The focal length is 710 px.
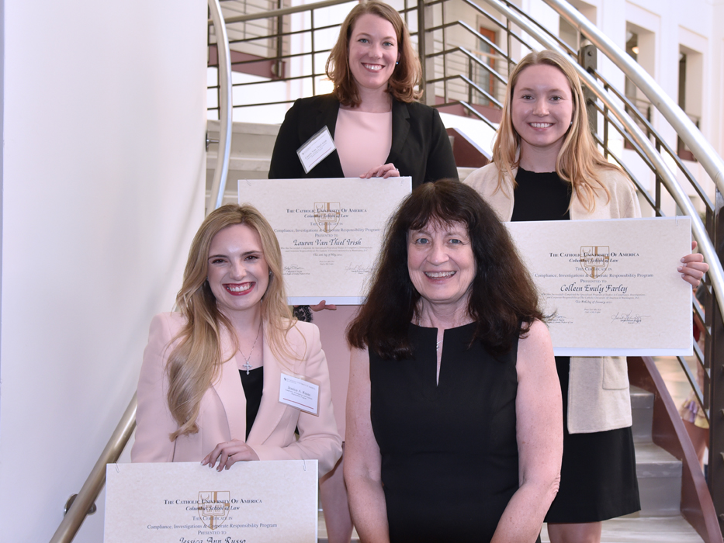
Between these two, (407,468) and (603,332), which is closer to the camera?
(407,468)

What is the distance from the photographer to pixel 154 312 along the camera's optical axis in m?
2.43

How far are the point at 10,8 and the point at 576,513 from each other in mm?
1822

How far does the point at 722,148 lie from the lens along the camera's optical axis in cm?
1315

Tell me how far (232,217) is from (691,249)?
1151mm

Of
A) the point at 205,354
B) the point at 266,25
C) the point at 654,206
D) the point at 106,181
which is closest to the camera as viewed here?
the point at 205,354

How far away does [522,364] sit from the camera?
149 centimetres

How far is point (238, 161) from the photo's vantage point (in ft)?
11.7

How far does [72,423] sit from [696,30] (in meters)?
13.6

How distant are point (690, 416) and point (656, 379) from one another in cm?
75

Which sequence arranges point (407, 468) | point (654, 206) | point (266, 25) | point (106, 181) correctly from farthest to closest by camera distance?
point (266, 25) > point (654, 206) > point (106, 181) > point (407, 468)

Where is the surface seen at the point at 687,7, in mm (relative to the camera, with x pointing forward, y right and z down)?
(12377, 5828, -4727)

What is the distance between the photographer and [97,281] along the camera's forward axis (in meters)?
2.02

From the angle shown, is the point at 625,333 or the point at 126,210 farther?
the point at 126,210

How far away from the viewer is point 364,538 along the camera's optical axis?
57.5 inches

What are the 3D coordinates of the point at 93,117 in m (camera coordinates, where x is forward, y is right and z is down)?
(1.97, -0.73, -0.42)

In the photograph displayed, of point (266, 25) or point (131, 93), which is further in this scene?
point (266, 25)

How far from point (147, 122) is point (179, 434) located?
1.12 m

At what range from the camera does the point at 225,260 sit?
1.80 meters

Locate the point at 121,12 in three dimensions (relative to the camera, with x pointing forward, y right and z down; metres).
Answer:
(2.13, -0.71, -0.77)

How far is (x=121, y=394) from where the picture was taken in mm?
2185

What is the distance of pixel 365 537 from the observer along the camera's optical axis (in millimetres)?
1460

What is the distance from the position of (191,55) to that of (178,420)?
1.62 m
